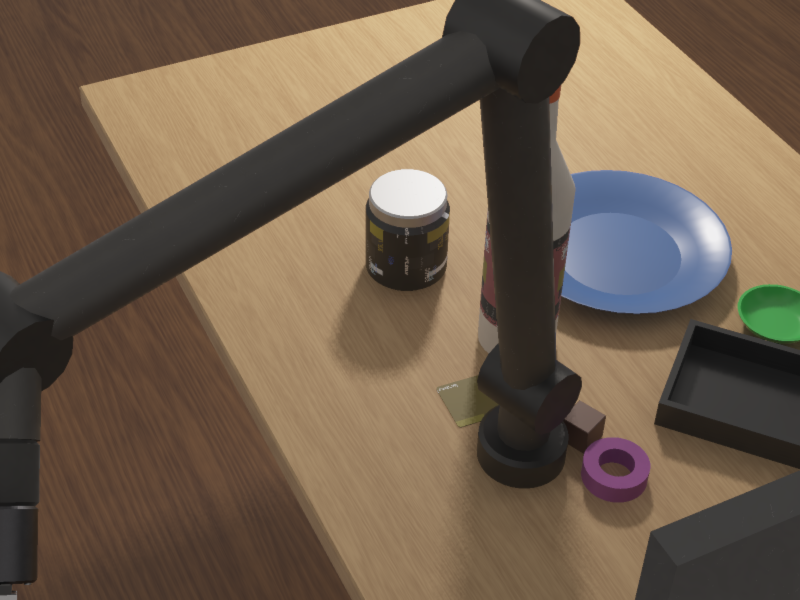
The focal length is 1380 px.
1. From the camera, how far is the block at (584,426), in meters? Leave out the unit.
1.22
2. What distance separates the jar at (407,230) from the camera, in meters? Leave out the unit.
1.33
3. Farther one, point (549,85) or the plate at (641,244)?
plate at (641,244)
